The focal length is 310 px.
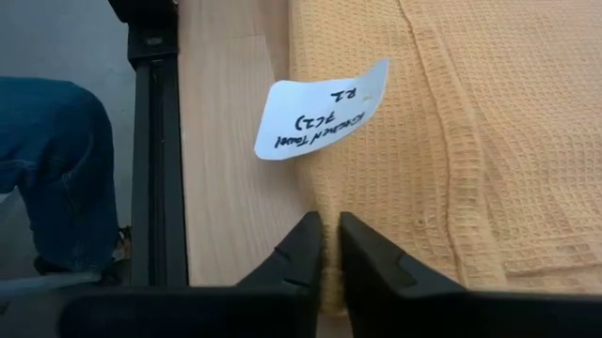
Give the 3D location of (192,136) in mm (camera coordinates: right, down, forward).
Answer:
(-48, -15, 133)

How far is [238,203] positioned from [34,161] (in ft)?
1.661

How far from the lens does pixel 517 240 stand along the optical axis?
0.354ft

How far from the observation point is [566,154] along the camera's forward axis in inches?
4.87

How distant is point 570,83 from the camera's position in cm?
14.7

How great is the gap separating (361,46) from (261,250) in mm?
105

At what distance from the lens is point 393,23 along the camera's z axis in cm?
15.5

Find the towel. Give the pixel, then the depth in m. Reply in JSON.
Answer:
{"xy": [489, 141], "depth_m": 0.124}

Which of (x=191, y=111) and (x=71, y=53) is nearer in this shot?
(x=191, y=111)

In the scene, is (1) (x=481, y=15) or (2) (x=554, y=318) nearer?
(2) (x=554, y=318)

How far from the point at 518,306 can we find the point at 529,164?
11.0 centimetres

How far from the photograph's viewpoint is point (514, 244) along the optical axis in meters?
0.107

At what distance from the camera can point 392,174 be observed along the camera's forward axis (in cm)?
11.8

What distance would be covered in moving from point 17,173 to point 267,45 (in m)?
0.512

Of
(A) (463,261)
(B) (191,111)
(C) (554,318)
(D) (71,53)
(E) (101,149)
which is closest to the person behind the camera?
(C) (554,318)

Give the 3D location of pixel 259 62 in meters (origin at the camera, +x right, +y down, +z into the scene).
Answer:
(-0.022, -0.055, 0.154)

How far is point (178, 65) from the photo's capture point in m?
0.152

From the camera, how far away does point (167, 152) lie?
129 millimetres
